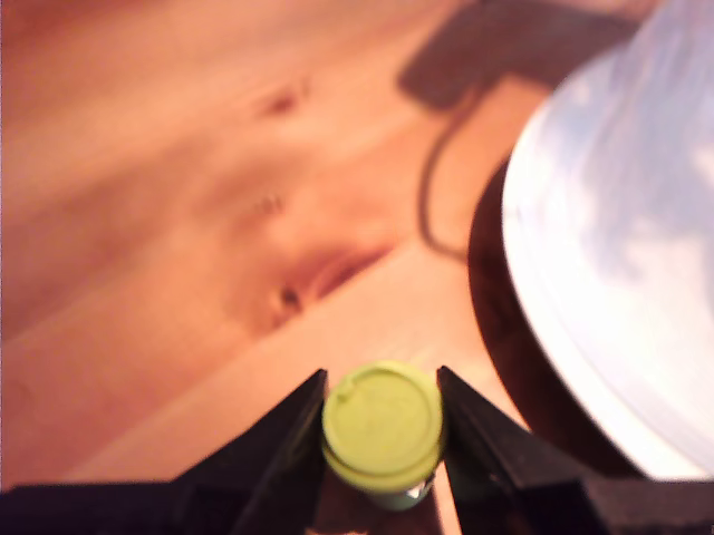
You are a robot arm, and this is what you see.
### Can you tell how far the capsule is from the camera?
11 cm

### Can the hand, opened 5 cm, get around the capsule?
yep

